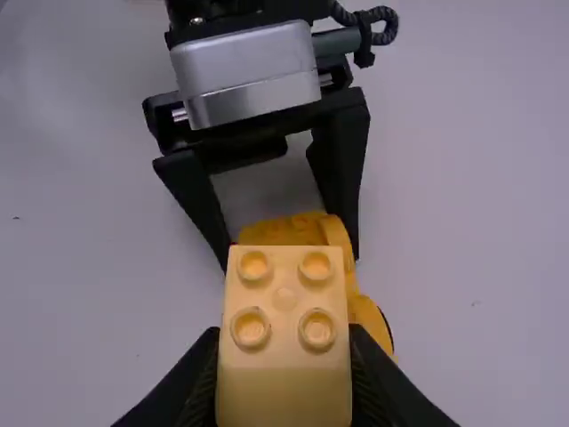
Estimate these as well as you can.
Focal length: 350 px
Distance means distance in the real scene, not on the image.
[request] I'm wondering how far the spot at (x=382, y=87) is from the spot at (x=88, y=19).
[reply] Approx. 30.8 centimeters
[request] I'm wondering how far the spot at (x=324, y=221) is from the spot at (x=395, y=269).
[reply] Approx. 5.6 centimeters
[request] What distance separates the spot at (x=256, y=225) from the spot at (x=305, y=128)?
[reply] Approx. 5.8 centimeters
[request] So which is further, the spot at (x=19, y=175) or the spot at (x=88, y=19)?
[reply] The spot at (x=88, y=19)
[request] Between the spot at (x=382, y=87) and the spot at (x=256, y=225), which is further from where the shot was taken?
[reply] The spot at (x=382, y=87)
